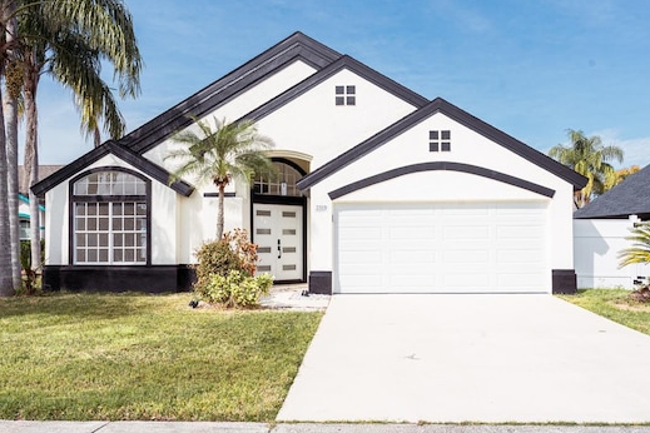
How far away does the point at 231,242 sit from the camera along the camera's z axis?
12.5m

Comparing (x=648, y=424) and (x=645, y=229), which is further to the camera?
(x=645, y=229)

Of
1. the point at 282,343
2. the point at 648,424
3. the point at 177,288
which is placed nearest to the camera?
the point at 648,424

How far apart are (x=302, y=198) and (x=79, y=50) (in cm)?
775

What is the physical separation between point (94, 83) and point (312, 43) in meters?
6.83

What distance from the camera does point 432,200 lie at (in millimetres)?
12708

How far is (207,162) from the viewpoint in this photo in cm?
1315

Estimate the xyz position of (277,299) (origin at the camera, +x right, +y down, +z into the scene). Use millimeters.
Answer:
(-1202, 2110, 11992)

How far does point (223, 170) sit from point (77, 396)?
8.23m

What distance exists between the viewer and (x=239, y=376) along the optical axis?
18.2 ft

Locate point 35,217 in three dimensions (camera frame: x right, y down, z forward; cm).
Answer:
(-1035, 3, 1726)

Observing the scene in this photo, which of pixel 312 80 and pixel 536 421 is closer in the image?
pixel 536 421

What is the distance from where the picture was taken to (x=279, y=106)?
14349mm

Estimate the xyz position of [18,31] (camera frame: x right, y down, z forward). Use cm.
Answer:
(-855, -514, 1363)

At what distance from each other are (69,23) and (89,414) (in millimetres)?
11312

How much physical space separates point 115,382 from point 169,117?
10908 millimetres

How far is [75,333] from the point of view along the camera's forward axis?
8.01 m

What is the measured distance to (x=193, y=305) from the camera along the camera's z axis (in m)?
10.8

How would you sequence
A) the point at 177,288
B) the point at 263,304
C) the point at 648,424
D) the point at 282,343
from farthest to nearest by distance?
the point at 177,288, the point at 263,304, the point at 282,343, the point at 648,424

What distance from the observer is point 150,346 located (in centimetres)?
708

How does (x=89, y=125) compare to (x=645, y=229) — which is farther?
(x=89, y=125)

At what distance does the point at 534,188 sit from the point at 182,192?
964 cm

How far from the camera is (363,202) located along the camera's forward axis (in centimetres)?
1291
